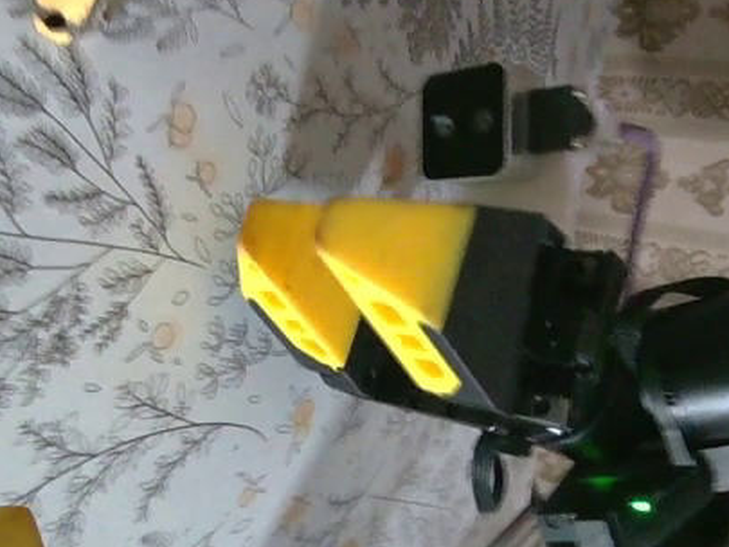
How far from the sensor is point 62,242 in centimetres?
19.1

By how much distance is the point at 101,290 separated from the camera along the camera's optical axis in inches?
8.04

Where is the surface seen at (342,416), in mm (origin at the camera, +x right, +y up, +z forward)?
(-10, -68, 332)

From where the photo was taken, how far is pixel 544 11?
1.453 ft

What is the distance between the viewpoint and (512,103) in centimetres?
24.2

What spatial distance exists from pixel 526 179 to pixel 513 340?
7.5 centimetres

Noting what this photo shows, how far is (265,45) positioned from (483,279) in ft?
0.39

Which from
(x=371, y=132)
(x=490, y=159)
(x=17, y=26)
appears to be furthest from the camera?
(x=371, y=132)

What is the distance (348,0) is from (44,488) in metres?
0.20

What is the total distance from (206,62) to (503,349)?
127mm

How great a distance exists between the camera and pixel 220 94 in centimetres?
22.8

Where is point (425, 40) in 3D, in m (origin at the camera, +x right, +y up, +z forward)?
(0.029, 0.109, 0.328)

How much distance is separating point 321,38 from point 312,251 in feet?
0.30

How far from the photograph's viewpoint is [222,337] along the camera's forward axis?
0.25 metres

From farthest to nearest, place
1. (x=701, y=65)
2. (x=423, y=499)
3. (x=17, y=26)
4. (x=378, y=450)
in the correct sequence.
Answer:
(x=701, y=65)
(x=423, y=499)
(x=378, y=450)
(x=17, y=26)

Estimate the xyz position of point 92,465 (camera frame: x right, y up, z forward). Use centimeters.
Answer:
(-8.3, -5.8, 21.4)

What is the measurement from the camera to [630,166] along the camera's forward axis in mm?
618

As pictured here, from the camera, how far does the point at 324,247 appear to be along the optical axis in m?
0.18

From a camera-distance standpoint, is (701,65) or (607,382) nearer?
(607,382)

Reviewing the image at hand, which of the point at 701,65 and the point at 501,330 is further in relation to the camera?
the point at 701,65

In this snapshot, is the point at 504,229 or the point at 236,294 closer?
the point at 504,229

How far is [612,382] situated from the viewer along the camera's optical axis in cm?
27.5

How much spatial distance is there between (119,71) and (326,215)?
7.3cm
